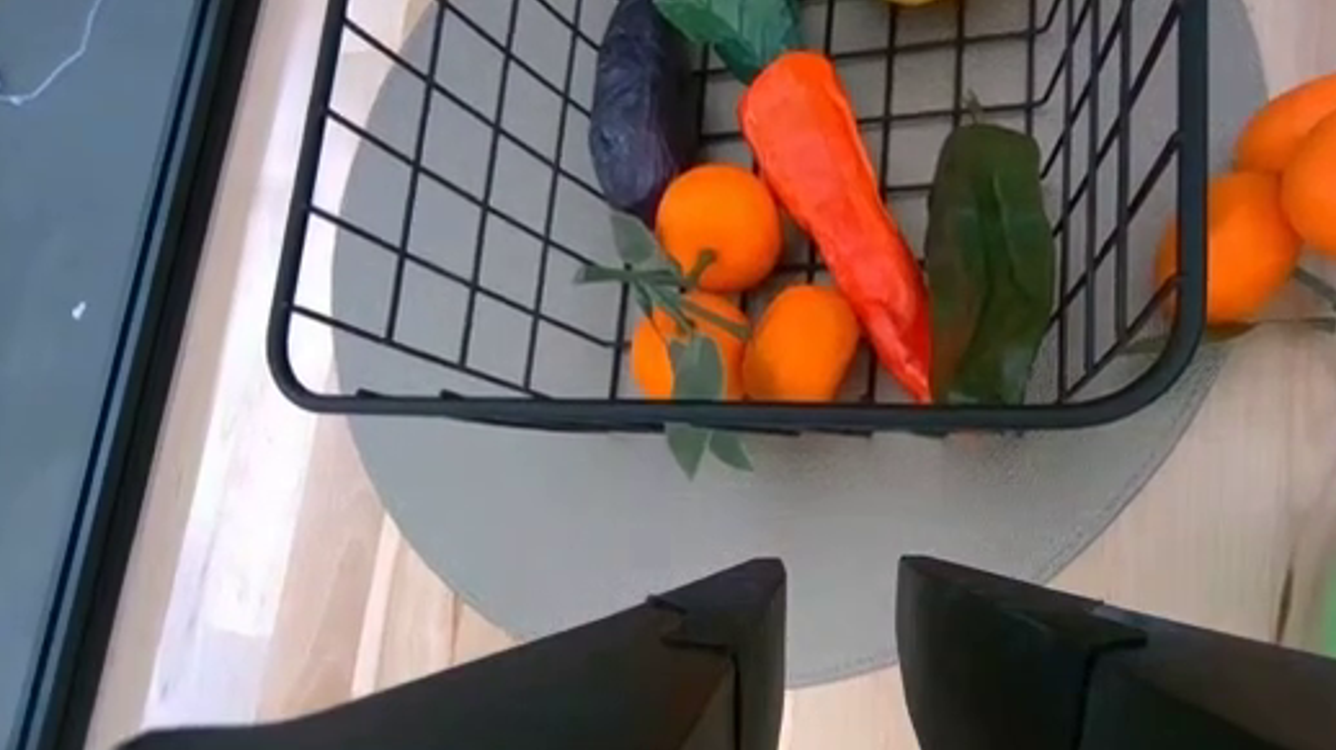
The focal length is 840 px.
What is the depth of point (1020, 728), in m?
0.073
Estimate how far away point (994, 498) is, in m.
0.279
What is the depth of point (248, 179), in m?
0.400
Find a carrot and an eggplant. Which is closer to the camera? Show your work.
Carrot: at (800, 135), depth ≈ 25.9 cm
Eggplant: at (640, 132), depth ≈ 28.6 cm
Comparison: 25.9 < 28.6
Closer to the camera: carrot
